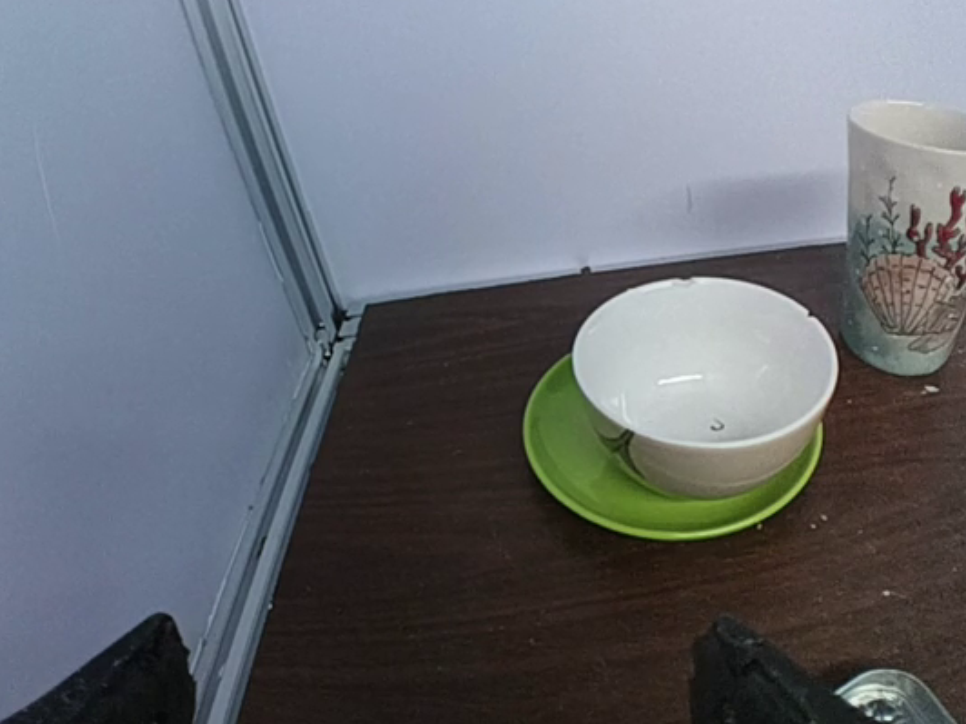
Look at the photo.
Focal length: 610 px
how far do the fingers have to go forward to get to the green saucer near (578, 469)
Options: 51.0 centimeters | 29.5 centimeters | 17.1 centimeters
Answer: 17.1 centimeters
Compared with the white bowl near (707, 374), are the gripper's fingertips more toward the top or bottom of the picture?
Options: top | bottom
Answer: bottom
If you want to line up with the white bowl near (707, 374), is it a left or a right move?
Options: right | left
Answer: right
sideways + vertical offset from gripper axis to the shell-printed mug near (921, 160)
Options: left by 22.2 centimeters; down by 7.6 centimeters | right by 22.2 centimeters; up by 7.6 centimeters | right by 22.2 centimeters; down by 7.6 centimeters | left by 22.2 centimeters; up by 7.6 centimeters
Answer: right by 22.2 centimeters; up by 7.6 centimeters
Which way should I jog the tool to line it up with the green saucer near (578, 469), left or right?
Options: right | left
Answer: right
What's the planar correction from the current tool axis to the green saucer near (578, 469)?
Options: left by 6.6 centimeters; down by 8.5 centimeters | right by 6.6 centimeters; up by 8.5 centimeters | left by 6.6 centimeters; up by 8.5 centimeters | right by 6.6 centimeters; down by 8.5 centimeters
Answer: right by 6.6 centimeters; down by 8.5 centimeters
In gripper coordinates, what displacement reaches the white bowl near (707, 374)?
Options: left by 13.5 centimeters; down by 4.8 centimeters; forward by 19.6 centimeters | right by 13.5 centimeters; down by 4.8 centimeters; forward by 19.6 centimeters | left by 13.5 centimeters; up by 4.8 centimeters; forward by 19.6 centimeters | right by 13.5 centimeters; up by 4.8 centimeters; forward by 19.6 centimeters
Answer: right by 13.5 centimeters; down by 4.8 centimeters; forward by 19.6 centimeters
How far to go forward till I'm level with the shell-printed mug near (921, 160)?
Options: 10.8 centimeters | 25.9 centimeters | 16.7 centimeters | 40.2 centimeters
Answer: 16.7 centimeters
